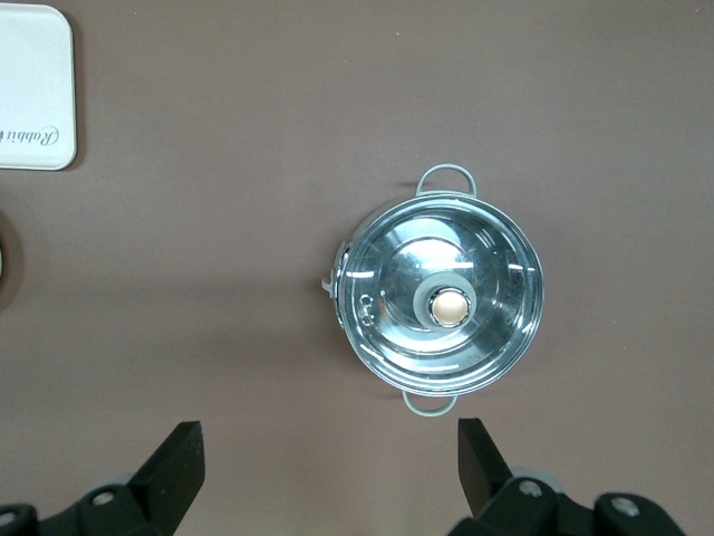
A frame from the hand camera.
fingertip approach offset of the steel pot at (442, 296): 11.8 in
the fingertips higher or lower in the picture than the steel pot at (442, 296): Lower
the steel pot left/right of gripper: Right
